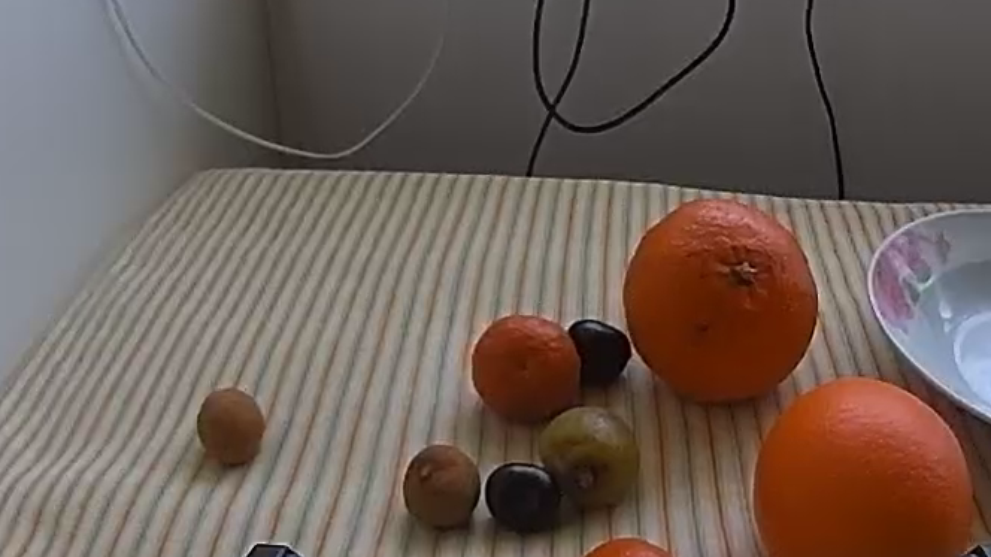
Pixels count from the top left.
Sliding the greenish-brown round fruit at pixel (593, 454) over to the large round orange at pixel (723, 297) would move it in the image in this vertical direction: up.
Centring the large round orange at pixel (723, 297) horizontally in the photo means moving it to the left.
